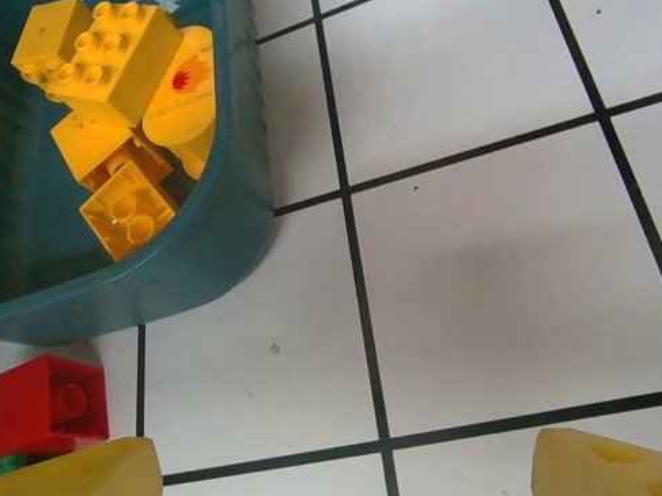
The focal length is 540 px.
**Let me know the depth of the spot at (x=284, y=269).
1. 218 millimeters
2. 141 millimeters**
1

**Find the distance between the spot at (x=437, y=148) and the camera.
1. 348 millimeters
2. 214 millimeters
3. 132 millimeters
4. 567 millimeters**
2

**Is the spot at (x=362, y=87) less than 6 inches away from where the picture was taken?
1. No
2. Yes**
1

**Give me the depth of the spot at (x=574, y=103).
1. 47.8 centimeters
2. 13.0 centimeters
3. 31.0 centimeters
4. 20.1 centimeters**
4

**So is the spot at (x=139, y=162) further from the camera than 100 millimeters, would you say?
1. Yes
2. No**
1

